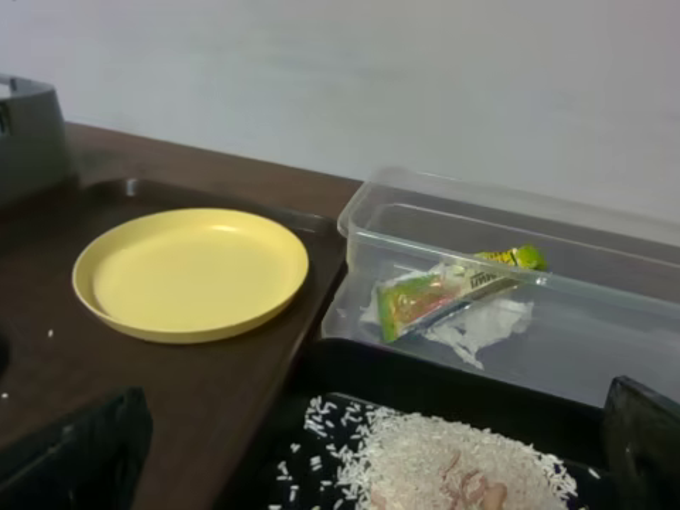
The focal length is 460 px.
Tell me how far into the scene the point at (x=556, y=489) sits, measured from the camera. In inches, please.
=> 10.0 in
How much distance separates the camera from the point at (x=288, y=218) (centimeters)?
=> 50.6 cm
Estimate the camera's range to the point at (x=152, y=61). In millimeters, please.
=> 634 mm
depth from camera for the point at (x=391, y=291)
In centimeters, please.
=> 36.0 cm
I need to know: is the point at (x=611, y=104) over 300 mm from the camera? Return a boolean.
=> true
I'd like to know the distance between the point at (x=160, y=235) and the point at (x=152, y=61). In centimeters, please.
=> 31.7 cm
